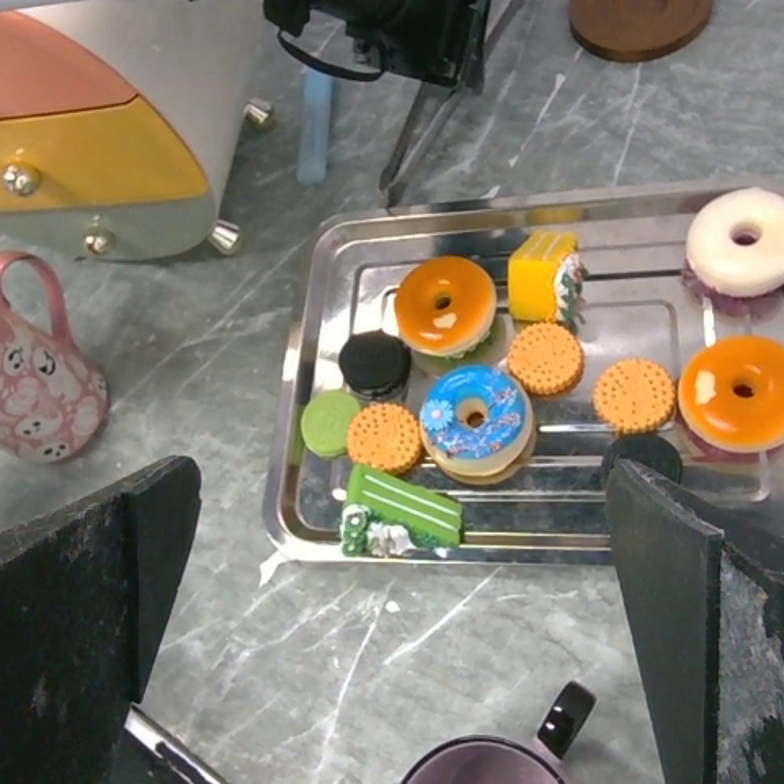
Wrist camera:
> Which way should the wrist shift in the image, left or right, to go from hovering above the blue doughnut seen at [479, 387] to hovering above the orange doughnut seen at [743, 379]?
Right
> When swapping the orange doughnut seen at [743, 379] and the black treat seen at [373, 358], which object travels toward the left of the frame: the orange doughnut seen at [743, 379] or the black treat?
The orange doughnut
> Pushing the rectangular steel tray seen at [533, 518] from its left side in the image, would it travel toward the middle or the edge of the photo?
The edge
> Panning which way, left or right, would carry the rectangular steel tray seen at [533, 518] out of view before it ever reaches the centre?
Left
